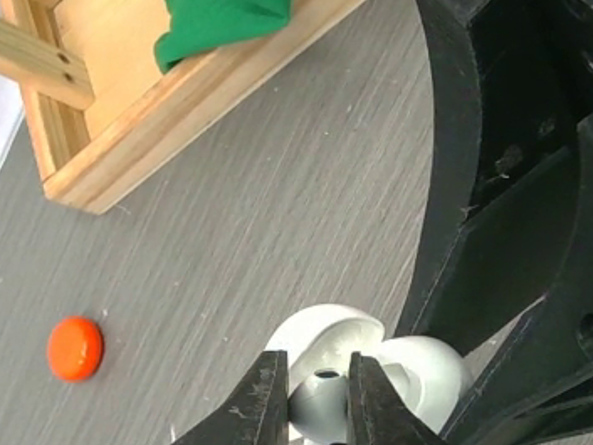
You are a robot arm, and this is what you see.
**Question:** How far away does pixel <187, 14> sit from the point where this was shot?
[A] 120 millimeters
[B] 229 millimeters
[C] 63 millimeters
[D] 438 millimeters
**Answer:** [D]

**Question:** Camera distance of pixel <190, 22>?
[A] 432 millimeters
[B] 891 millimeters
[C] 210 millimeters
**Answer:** [A]

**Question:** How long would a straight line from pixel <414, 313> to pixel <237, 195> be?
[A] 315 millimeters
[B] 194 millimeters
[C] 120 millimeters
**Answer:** [A]

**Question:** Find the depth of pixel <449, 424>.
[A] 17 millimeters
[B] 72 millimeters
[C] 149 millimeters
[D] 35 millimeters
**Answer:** [C]

